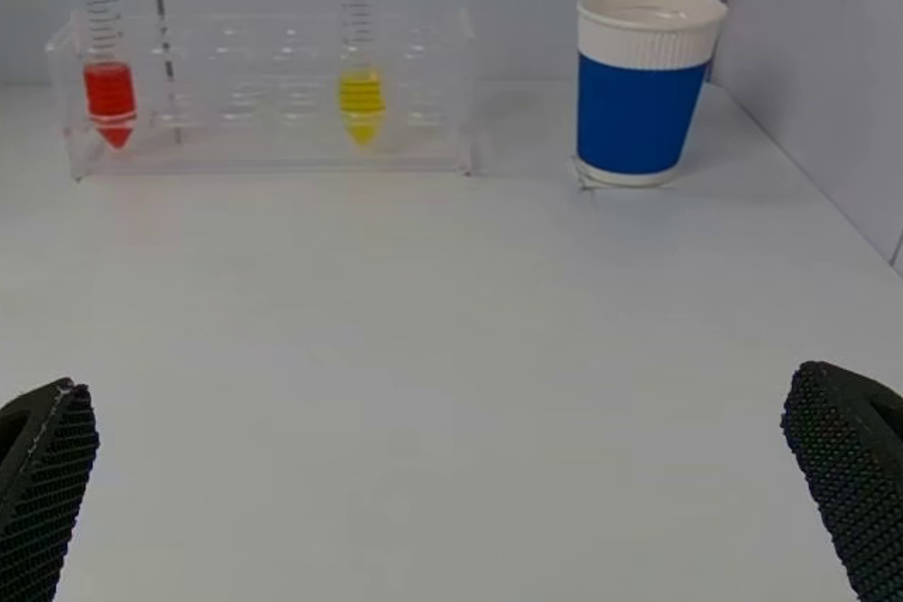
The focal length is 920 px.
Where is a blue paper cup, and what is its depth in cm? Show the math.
Pixel: (647, 27)
Edges: (578, 86), (699, 88)
Size in the image = √((699 − 578)² + (88 − 86)²) = 121 px
True size ≈ 6.2 cm
Distance = focal length × true size ÷ size in the image = 920 × 6.2 ÷ 121 = 47.1 cm
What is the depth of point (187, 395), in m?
0.361
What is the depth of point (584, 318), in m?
0.405
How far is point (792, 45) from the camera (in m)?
0.546
